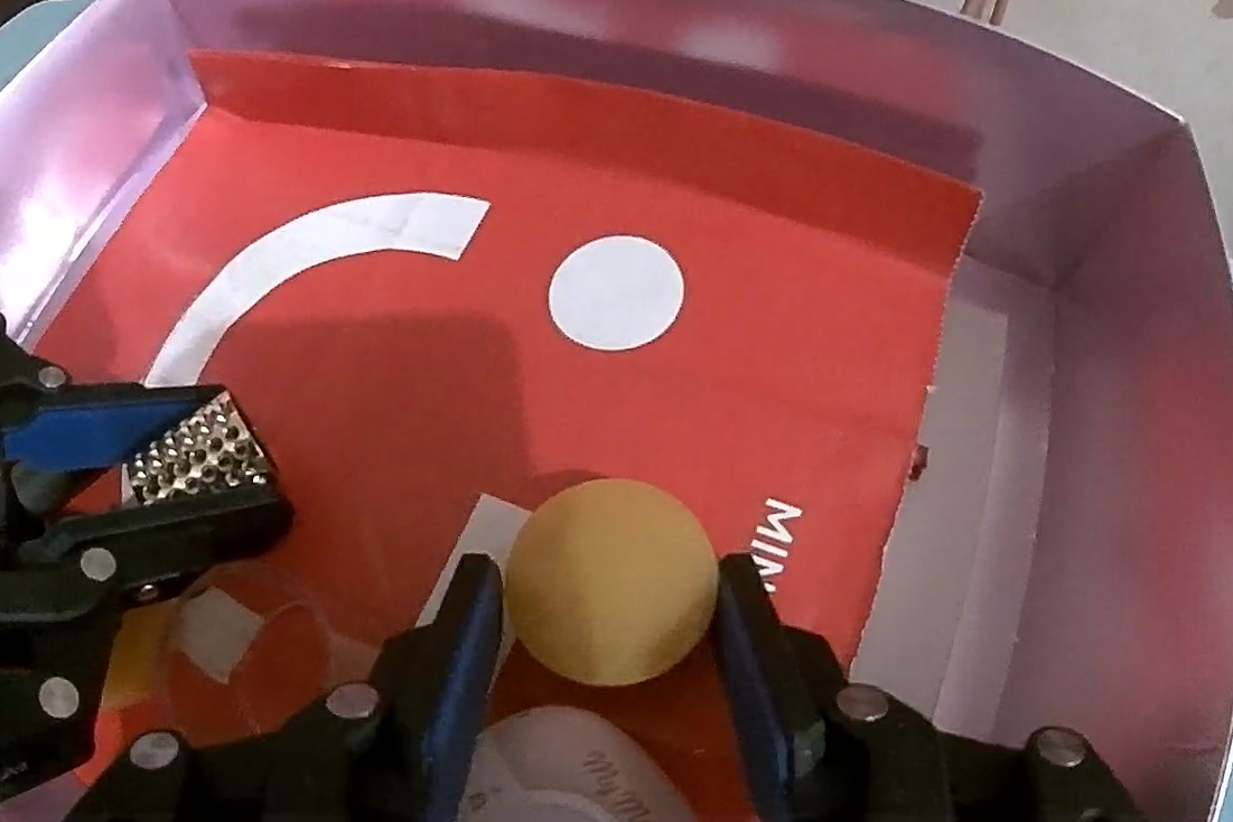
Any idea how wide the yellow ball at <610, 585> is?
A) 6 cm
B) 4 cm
B
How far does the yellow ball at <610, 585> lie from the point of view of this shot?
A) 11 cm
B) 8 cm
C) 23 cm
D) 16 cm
A
